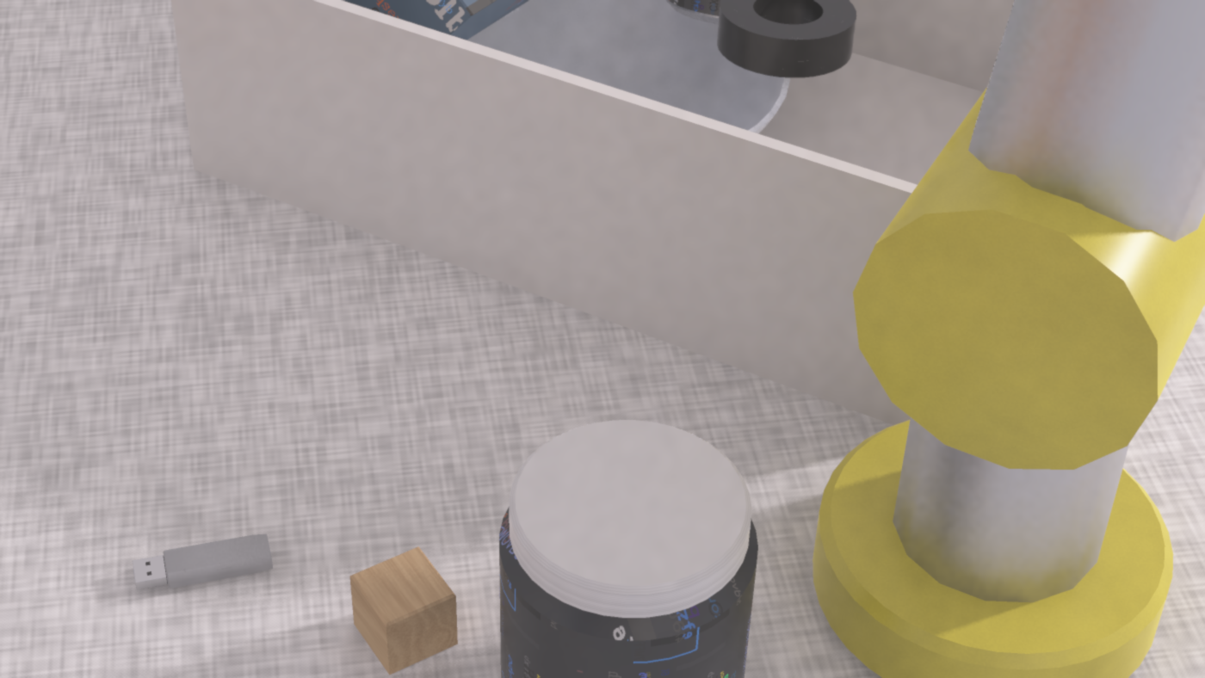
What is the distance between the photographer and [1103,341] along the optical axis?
62.0 cm

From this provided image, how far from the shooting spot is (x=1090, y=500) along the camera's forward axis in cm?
71.0

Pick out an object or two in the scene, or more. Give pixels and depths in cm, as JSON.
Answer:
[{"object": "USB stick", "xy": [204, 563], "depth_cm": 77.6}]

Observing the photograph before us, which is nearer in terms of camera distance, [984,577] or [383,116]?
[984,577]

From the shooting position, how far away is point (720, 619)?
0.655 metres

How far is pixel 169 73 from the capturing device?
104.3 centimetres

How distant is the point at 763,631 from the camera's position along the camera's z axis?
2.521 feet

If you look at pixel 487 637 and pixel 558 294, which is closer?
pixel 487 637

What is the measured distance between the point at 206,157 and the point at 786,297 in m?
0.305

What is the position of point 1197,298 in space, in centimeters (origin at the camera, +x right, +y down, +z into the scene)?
(19.1, -1.3, 64.9)

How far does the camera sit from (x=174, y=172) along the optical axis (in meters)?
0.979

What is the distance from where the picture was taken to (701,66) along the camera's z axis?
102.5 centimetres

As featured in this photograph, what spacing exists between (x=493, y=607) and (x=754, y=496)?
0.396 ft

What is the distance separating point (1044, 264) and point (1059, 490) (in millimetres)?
115

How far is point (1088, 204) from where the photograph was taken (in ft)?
2.015

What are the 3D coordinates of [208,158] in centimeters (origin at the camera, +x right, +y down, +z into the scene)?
(-18.9, -8.7, 97.1)

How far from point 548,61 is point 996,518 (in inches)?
16.25

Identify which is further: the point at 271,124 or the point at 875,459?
the point at 271,124
